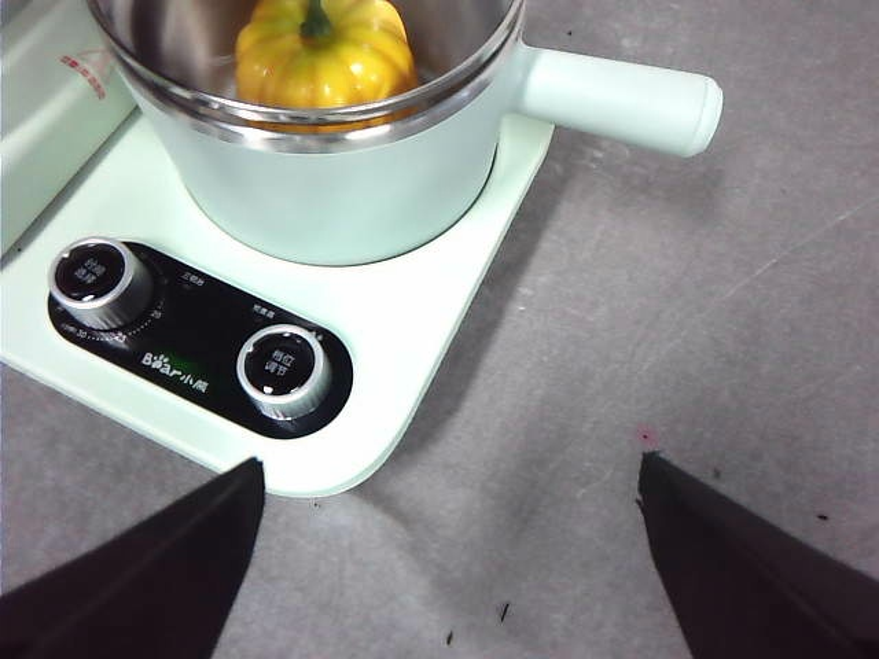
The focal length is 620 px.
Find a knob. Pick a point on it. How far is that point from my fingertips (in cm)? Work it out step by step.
Where the fingertips would meet: pixel (455, 476), depth ≈ 12.3 cm
Knob: pixel (99, 280), depth ≈ 24.7 cm
Forward = object depth − fingertip depth = 24.7 − 12.3 = 12.4 cm
Right of the fingertips ≈ -14.0 cm
Down from the fingertips ≈ -4.8 cm
Total distance = √(forward² + right² + down²) = √(12.4² + (-14.0)² + (-4.8)²) = 19.3 cm
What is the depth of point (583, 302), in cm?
33.9
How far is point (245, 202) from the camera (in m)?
0.243
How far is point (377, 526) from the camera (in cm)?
28.7
